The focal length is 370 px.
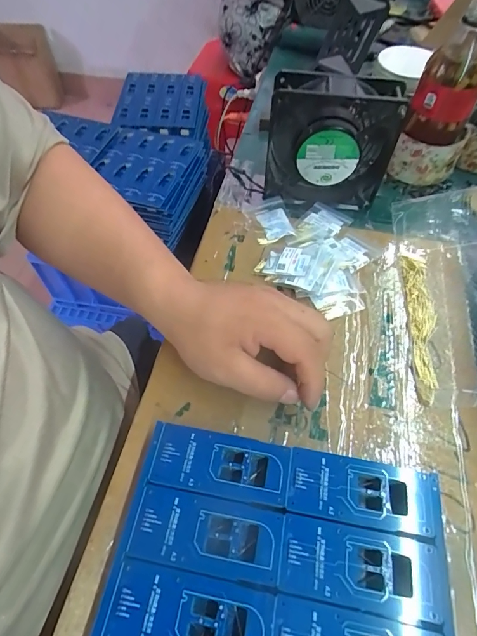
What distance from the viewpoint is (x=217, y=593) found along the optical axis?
0.688 ft

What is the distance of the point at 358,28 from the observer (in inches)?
20.51

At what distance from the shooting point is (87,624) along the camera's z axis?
21.7 centimetres

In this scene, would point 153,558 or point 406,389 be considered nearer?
point 153,558

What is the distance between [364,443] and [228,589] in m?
0.132

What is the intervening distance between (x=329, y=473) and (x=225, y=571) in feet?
0.283

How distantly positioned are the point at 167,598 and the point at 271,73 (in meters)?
0.737

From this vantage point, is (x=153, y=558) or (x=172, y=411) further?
(x=172, y=411)

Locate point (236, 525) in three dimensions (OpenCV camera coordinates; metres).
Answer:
(-0.001, 0.128, 0.228)

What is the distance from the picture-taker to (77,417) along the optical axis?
0.923 feet

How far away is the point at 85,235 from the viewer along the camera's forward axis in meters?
0.315

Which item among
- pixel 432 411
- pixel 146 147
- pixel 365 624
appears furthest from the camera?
pixel 146 147

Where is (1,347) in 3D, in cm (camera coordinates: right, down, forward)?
(-15.4, 1.9, 23.9)

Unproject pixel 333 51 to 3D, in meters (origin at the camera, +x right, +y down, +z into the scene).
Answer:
(0.127, -0.354, 0.489)

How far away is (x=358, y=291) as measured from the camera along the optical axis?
13.25 inches

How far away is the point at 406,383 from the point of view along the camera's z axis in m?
0.298

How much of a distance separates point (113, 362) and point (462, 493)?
33.9 cm

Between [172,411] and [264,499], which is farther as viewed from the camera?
[172,411]

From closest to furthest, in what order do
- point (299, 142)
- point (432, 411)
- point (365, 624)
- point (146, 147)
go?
point (365, 624) < point (432, 411) < point (299, 142) < point (146, 147)

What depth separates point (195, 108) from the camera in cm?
74.1

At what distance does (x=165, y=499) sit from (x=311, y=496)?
0.093 meters

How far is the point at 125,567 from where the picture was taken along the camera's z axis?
216 mm

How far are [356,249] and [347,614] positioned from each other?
287 mm
